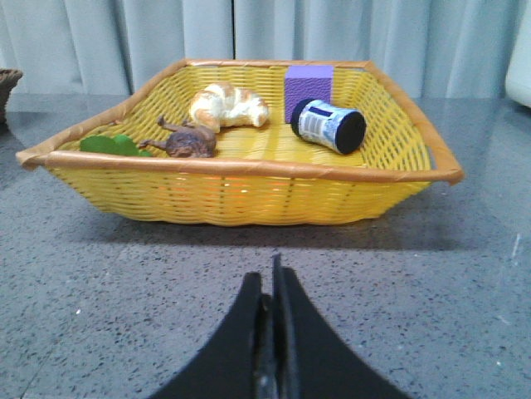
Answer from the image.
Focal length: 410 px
Estimate the camera-relative 3D coordinates of the croissant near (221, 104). Units: centimetres. Axes: x forward, y left, z up.
(50.2, 5.1, 10.5)
